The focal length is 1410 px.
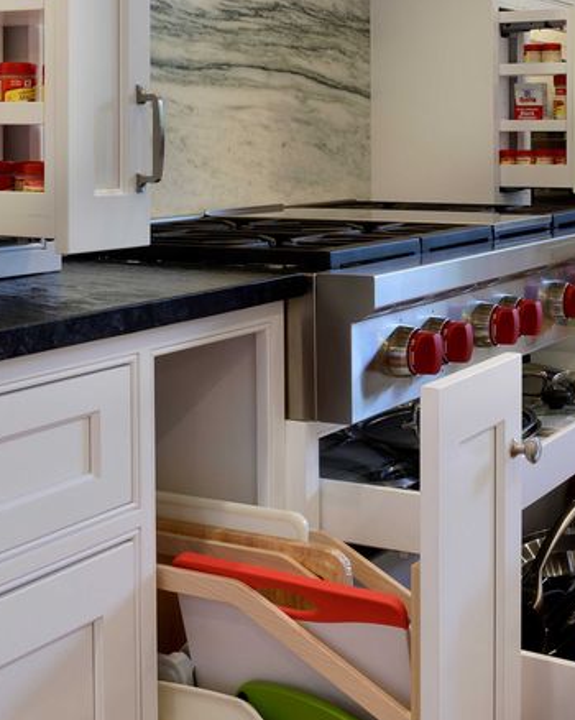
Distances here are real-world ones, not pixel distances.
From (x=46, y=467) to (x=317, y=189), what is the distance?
1.74 m

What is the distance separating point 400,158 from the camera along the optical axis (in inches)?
127

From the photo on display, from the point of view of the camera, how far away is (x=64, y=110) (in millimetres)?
1614

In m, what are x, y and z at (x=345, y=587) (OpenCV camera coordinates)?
(0.06, 0.23, 1.45)

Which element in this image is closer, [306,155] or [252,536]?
[252,536]

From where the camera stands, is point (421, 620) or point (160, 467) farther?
point (160, 467)

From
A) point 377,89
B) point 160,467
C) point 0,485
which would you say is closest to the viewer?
point 0,485

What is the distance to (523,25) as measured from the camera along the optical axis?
3.09 meters

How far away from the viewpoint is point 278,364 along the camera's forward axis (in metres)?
1.74

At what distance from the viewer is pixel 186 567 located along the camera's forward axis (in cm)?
156

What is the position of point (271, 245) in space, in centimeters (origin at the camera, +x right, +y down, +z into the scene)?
(-2, -15, 189)

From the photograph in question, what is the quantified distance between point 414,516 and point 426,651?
1.25 ft

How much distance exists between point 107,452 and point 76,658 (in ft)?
0.67

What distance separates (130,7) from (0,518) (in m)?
0.68

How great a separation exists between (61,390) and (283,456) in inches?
17.5

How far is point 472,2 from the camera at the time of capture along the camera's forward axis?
3.10 metres

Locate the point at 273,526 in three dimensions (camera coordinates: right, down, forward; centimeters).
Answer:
(-2, 19, 161)

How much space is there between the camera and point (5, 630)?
1316 mm

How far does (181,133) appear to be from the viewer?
2.54 meters

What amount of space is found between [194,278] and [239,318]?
0.28ft

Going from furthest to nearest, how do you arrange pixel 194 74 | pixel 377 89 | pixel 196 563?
pixel 377 89, pixel 194 74, pixel 196 563

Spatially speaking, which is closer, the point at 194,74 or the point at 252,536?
the point at 252,536

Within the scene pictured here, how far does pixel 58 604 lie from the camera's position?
4.53ft
